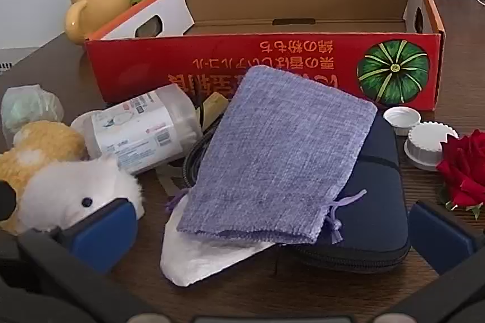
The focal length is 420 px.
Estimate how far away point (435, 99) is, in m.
0.332
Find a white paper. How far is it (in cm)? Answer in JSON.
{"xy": [205, 255], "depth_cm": 21.5}
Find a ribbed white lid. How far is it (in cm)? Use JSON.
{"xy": [427, 144], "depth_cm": 27.6}
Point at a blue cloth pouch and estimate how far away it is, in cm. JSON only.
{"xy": [278, 165], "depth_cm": 22.5}
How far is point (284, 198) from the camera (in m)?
0.203
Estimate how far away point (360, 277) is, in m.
0.208
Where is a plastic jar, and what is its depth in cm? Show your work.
Location: (143, 132)
Endpoints: (89, 152), (196, 113)
Size in pixels = √((196 − 89)² + (152 − 113)²) = 114 px
Physical size ≈ 8.1 cm
Depth = focal length × physical size / size in pixels = 420 × 8.1 / 114 = 29.8 cm
